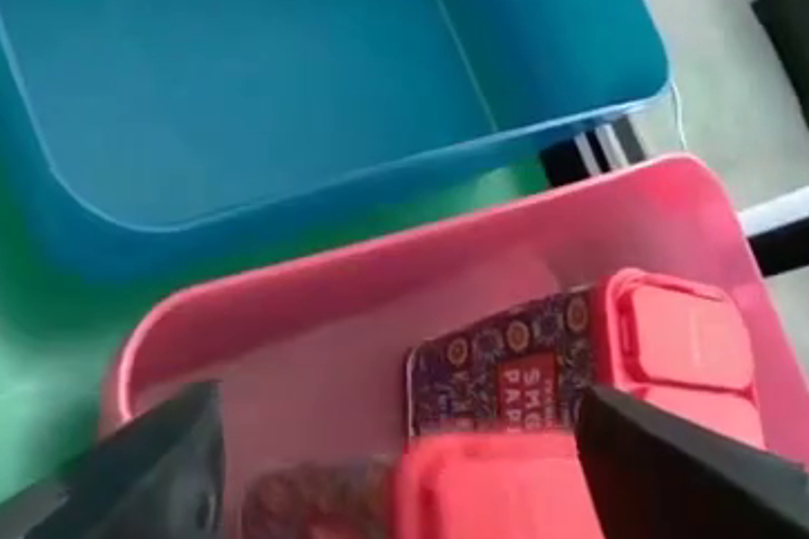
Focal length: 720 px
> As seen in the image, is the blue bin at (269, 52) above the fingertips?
yes
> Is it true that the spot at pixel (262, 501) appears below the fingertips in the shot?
yes
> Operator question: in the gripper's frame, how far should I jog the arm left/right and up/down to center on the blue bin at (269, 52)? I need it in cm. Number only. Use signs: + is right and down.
-3.2, -4.6
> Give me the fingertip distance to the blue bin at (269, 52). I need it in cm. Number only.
13.9
